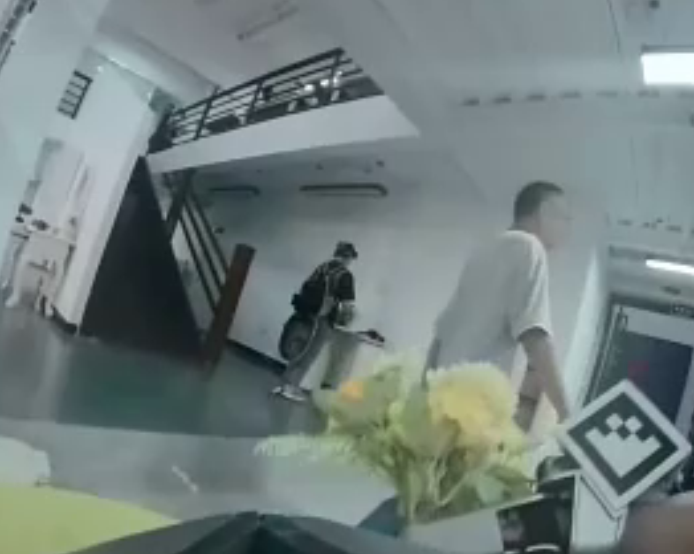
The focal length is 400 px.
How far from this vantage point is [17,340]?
2.008 m

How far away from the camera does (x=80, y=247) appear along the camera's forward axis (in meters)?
2.957

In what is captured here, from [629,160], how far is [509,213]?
46.72 inches

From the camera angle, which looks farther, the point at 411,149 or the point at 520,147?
the point at 411,149

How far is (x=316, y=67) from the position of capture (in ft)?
14.376

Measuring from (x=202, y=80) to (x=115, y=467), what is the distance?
7257 millimetres

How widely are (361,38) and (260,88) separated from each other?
3217 mm

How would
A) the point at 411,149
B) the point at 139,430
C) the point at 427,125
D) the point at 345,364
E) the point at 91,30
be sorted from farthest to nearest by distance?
the point at 345,364 → the point at 411,149 → the point at 427,125 → the point at 139,430 → the point at 91,30

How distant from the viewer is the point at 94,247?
2.785 meters

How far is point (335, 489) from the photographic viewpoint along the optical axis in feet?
8.173

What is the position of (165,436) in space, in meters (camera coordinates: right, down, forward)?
(-0.840, 0.756, 1.663)

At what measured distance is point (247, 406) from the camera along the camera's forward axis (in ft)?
8.745

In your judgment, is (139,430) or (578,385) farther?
(578,385)

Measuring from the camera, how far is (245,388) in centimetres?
320.8

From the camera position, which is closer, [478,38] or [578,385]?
[478,38]

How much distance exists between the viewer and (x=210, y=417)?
214.9 centimetres

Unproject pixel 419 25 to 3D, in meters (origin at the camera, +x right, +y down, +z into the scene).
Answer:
(0.478, -1.507, 2.243)

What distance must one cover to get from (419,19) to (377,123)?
118.6cm

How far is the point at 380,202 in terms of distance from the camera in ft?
15.092

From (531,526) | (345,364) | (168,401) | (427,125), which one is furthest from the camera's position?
(345,364)

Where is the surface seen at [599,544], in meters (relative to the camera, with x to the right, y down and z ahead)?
(0.149, 0.145, 0.187)

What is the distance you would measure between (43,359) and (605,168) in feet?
13.974

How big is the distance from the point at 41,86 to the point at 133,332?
3034 millimetres
